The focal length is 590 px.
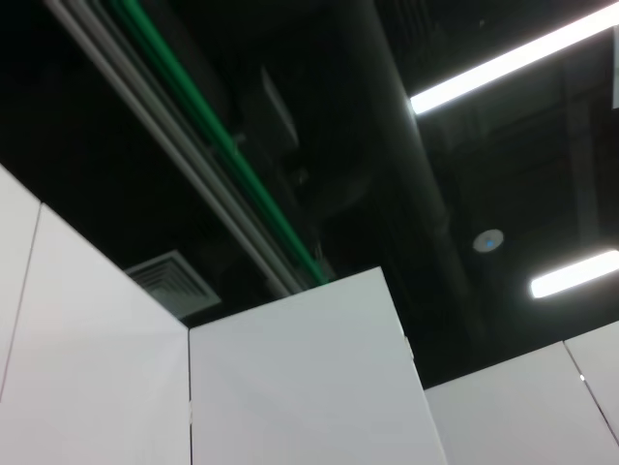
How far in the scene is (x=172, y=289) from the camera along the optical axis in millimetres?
3391

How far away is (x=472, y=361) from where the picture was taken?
18.098 feet

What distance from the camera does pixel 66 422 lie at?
0.740m

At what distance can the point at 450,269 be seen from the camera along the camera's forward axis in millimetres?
4299

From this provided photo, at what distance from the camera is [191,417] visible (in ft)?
3.426

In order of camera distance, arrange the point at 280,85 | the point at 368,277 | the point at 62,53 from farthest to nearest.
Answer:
the point at 280,85
the point at 62,53
the point at 368,277

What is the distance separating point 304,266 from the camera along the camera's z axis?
3176 millimetres

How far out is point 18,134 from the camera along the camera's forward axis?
2.525 m

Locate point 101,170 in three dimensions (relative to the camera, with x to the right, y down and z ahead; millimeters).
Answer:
(-928, -301, 2724)

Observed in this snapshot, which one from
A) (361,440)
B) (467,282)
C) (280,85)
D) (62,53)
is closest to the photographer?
(361,440)

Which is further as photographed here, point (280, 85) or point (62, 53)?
point (280, 85)

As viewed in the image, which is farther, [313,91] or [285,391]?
[313,91]

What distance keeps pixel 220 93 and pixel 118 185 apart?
66.4cm

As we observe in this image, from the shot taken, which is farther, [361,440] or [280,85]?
[280,85]

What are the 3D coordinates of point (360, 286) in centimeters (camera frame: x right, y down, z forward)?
(10.9, 9.7, 112.7)

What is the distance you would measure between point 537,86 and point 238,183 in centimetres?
175.3

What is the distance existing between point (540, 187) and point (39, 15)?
3111mm

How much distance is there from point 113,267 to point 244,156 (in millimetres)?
1815

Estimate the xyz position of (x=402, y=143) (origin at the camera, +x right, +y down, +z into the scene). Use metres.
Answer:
(0.517, -0.475, 3.060)

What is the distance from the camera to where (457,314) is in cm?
485.2

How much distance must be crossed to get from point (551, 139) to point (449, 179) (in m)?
0.643

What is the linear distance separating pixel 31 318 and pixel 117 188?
7.047 feet

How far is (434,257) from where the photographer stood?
162.76 inches
